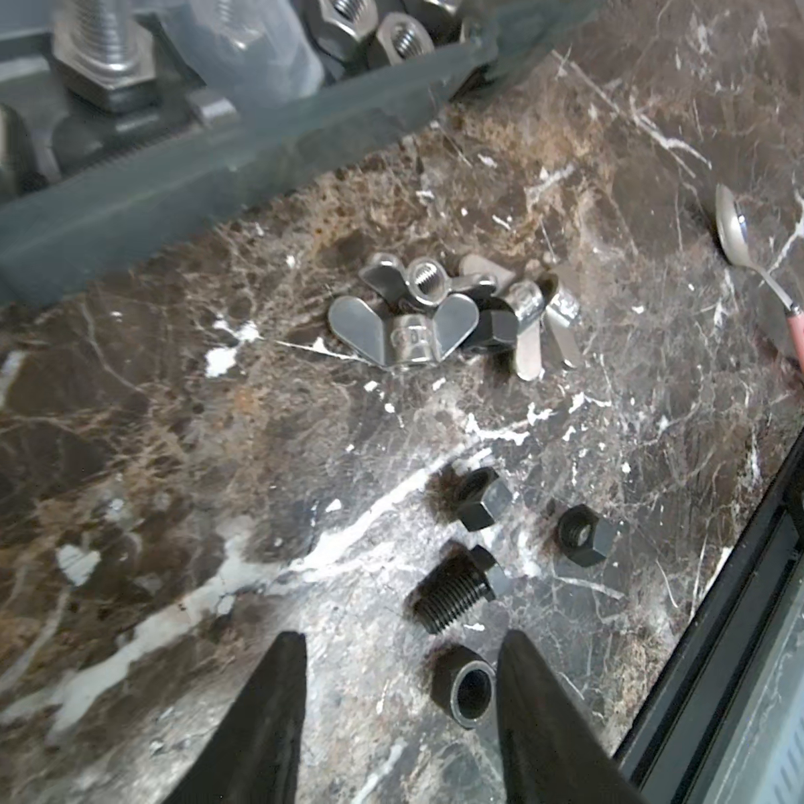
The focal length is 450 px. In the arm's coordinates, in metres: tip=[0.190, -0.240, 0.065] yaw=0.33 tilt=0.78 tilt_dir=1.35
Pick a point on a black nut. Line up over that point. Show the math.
Black nut: at (465, 687)
Spot straight below the gripper: (311, 600)
Error right in the image ≈ 0.055 m
Error up in the image ≈ -0.033 m
Image right, in the arm's axes = (cos(yaw), sin(yaw)) = (cos(0.33), sin(0.33)) = (0.946, 0.324)
Image up, in the arm's axes = (-sin(yaw), cos(yaw)) = (-0.324, 0.946)
Move = error right × image right + error up × image up = 0.055 × (0.946, 0.324) + (-0.033) × (-0.324, 0.946) = (0.063, -0.013) m
Target = tip + move = (0.190, -0.240) + (0.063, -0.013) = (0.253, -0.253) m
Length of the move = √(0.063² + (-0.013)²) = 0.064 m
Lined up before moving (within 0.02 m)? 0.064 ≥ 0.02, so no
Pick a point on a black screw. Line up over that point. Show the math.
Black screw: at (451, 592)
Spot straight below the gripper: (311, 600)
Error right in the image ≈ 0.047 m
Error up in the image ≈ -0.001 m
Image right, in the arm's axes = (cos(yaw), sin(yaw)) = (cos(0.33), sin(0.33)) = (0.946, 0.324)
Image up, in the arm's axes = (-sin(yaw), cos(yaw)) = (-0.324, 0.946)
Move = error right × image right + error up × image up = 0.047 × (0.946, 0.324) + (-0.001) × (-0.324, 0.946) = (0.045, 0.014) m
Target = tip + move = (0.190, -0.240) + (0.045, 0.014) = (0.235, -0.226) m
Length of the move = √(0.045² + 0.014²) = 0.047 m
Lined up before moving (within 0.02 m)? 0.047 ≥ 0.02, so no
